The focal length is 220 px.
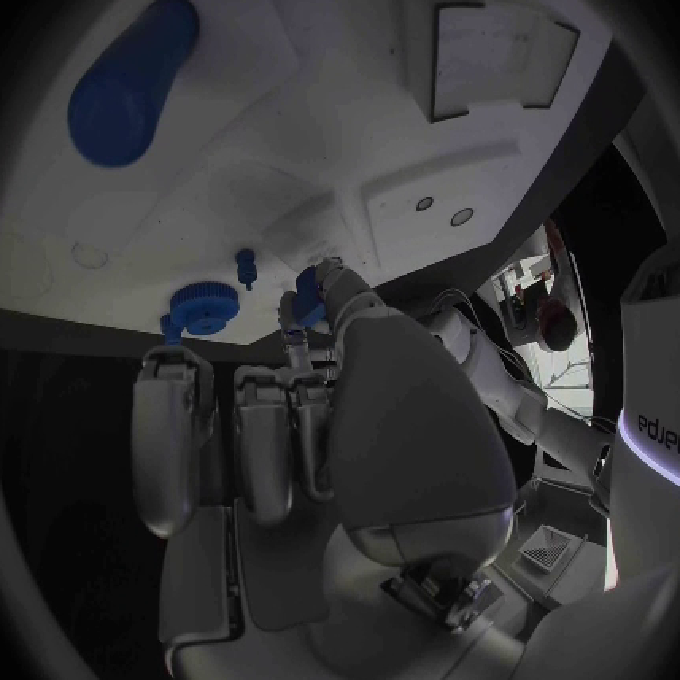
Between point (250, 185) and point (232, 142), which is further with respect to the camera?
point (250, 185)

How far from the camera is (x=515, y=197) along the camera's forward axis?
0.14 m

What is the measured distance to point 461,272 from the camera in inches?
13.08

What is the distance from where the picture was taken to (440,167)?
10.5cm

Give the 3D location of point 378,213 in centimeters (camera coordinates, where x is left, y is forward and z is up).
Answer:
(-2.6, 13.3, 6.9)

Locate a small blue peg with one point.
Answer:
(309,297)

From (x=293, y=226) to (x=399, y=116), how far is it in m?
0.08

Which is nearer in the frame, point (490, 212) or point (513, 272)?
point (490, 212)

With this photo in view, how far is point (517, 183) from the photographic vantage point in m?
0.12

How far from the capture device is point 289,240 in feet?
0.43

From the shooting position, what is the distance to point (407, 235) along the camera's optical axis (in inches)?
6.62

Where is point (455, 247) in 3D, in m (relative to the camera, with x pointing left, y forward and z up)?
(-0.132, 0.216, 0.087)

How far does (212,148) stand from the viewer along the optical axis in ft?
0.20

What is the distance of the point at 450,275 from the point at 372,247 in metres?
0.22

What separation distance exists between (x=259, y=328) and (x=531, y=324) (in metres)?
1.72

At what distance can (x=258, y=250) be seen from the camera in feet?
0.45

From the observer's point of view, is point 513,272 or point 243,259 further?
point 513,272

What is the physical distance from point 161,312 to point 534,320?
5.953ft
